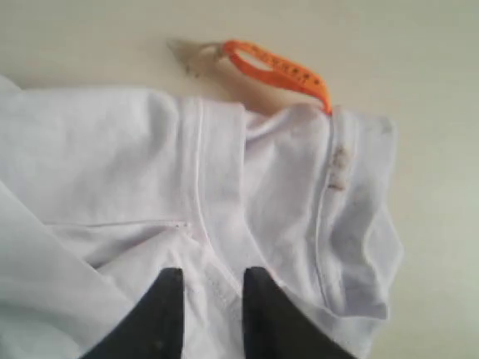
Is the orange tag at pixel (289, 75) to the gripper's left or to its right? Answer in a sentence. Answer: Horizontally, the orange tag at pixel (289, 75) is offset from the gripper to the right.
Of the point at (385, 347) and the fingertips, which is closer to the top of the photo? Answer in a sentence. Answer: The fingertips are closer to the top edge than the point at (385, 347).
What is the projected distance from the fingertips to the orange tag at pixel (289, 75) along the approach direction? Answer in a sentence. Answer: The forward distance from the fingertips along the tool axis to the orange tag at pixel (289, 75) is 6.8 centimeters.
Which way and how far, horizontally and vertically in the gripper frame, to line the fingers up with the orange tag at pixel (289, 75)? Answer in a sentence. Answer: Aligning the claw with the orange tag at pixel (289, 75) in the tool frame takes 3.0 centimeters to the right and 5.6 centimeters up.
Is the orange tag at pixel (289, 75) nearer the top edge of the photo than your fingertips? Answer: Yes.
